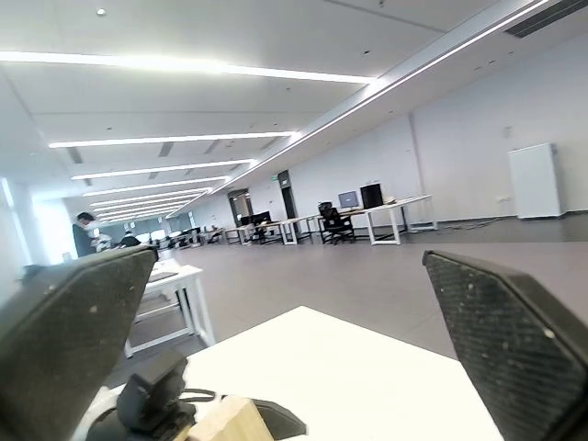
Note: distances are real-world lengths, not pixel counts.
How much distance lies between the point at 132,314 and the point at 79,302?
0.024 meters

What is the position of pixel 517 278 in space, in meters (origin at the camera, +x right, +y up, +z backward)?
(0.049, -0.009, -0.061)

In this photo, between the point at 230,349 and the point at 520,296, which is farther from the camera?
the point at 230,349

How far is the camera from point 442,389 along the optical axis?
446 mm

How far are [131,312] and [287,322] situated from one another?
790 mm

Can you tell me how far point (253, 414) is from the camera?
0.220 meters

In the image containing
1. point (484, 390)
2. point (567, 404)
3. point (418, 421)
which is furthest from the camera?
point (418, 421)

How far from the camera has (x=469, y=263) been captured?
0.237ft

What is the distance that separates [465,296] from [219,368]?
2.226 feet

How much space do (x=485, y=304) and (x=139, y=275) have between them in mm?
92

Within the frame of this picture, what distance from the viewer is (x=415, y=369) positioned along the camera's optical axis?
0.506 m

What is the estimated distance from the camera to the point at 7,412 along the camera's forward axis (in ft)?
0.141

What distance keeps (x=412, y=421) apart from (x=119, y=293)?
46.1cm

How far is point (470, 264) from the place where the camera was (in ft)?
0.236

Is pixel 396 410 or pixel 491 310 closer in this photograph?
pixel 491 310

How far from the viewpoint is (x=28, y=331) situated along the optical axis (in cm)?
4.6

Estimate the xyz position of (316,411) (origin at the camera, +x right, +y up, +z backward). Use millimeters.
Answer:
(38, -284, -454)

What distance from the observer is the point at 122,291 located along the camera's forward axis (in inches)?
2.93

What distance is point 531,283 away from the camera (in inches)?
2.34

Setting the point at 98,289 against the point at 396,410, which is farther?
the point at 396,410

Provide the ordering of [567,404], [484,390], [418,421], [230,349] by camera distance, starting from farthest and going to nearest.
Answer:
[230,349]
[418,421]
[484,390]
[567,404]

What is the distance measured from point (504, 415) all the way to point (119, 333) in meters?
0.094

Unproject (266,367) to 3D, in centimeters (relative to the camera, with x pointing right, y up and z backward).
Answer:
(-5.7, -28.7, -61.3)
